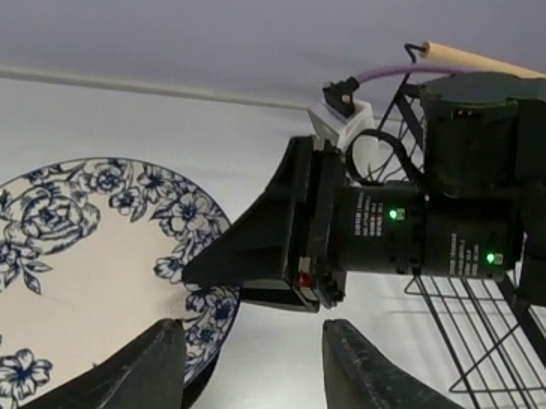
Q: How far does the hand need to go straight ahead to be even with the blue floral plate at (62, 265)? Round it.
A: Something like 8 inches.
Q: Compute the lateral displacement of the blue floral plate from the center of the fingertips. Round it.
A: Estimate: 6 inches left.
